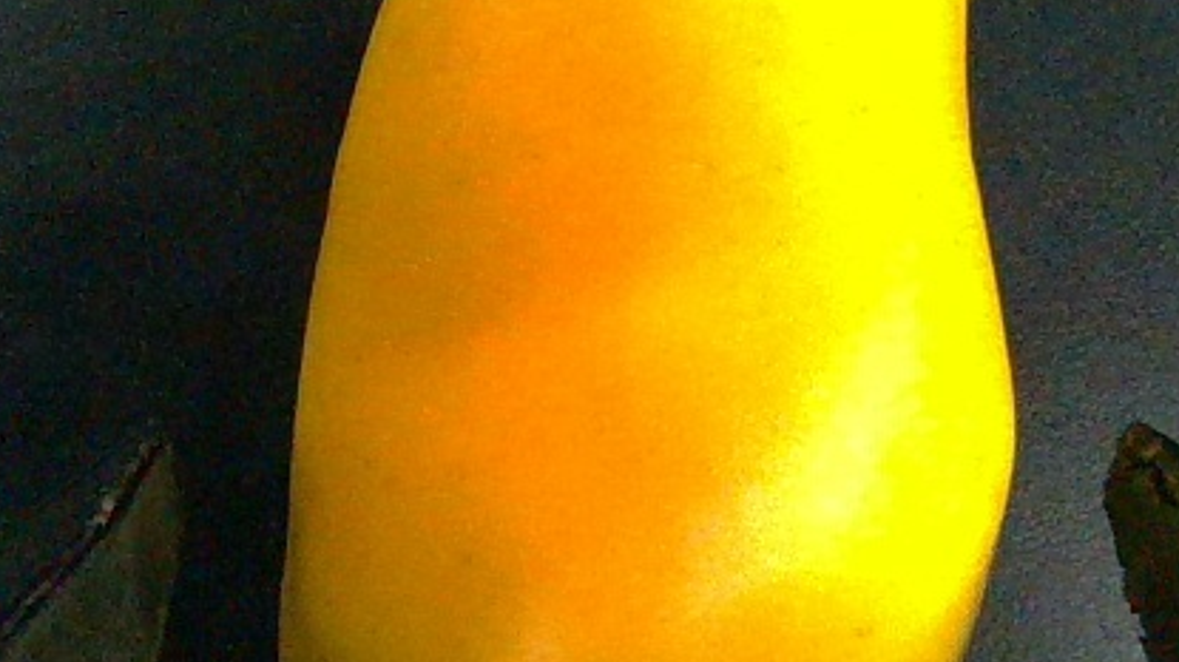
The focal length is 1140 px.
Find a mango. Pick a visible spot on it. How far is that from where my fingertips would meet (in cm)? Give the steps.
Where the fingertips would meet: at (618, 452), depth ~ 10.0 cm
Mango: at (657, 404), depth ~ 7.6 cm
Forward = object depth - fingertip depth = 7.6 - 10.0 = -2.4 cm
Right of the fingertips ~ 0.1 cm
Down from the fingertips ~ -0.9 cm
Distance = sqrt(forward**2 + right**2 + down**2) = sqrt((-2.4)**2 + 0.1**2 + (-0.9)**2) = 2.6 cm
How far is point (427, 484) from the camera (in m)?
0.078
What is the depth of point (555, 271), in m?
0.081
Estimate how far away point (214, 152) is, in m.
0.136
